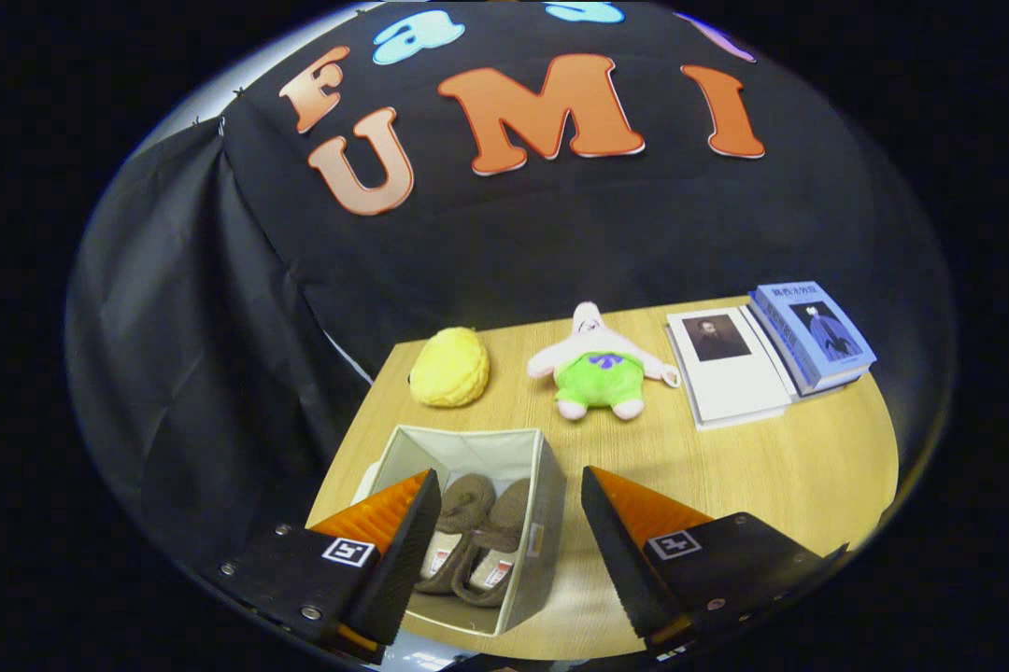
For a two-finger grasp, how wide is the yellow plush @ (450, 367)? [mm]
143
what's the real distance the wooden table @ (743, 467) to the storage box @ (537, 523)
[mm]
315
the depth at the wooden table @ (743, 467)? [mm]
308
